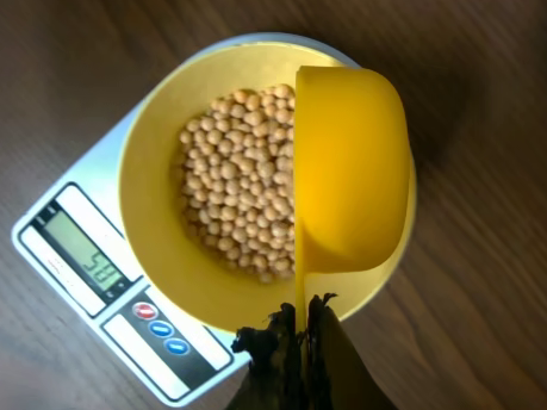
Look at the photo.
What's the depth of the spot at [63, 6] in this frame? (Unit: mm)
229
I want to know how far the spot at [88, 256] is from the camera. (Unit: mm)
233
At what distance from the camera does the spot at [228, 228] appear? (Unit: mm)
192
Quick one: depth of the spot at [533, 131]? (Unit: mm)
223
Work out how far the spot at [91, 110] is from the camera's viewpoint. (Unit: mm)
238
